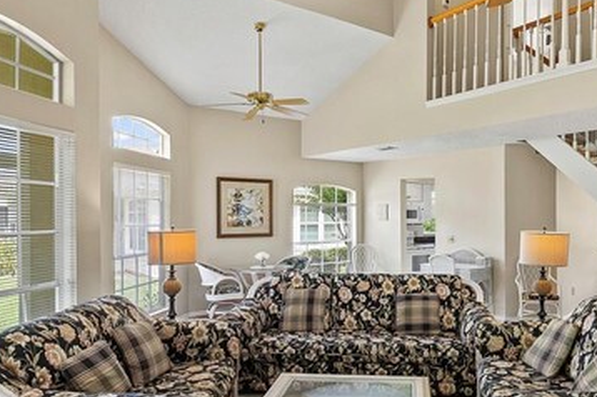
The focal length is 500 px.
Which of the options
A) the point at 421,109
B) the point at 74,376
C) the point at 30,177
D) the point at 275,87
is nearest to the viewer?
the point at 74,376

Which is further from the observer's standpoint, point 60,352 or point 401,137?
point 401,137

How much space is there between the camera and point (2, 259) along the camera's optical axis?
3205 mm

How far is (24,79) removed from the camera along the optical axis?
3398 mm

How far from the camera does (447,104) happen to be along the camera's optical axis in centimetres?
526

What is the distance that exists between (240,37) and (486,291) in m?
4.34

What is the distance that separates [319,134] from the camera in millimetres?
7463

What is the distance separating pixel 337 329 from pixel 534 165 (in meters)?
3.99

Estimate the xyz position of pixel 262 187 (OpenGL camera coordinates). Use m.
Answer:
(-0.48, 0.15, -7.73)

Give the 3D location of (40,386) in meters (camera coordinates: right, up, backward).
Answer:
(-1.18, -0.89, -2.54)

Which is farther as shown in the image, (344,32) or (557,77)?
(344,32)

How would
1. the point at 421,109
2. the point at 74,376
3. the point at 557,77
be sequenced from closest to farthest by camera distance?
the point at 74,376 → the point at 557,77 → the point at 421,109

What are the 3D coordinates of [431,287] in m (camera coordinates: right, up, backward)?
(1.16, -0.78, -4.21)

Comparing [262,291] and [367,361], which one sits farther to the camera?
[262,291]

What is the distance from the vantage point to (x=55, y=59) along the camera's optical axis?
364 centimetres

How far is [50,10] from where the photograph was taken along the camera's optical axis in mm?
3503

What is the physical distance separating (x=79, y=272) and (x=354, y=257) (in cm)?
530

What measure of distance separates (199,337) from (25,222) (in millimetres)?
1266

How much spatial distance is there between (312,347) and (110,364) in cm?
151

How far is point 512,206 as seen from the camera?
6.22 m

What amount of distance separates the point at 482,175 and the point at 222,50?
11.9ft

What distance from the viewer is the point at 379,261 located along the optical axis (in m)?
8.24

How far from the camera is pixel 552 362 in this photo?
111 inches
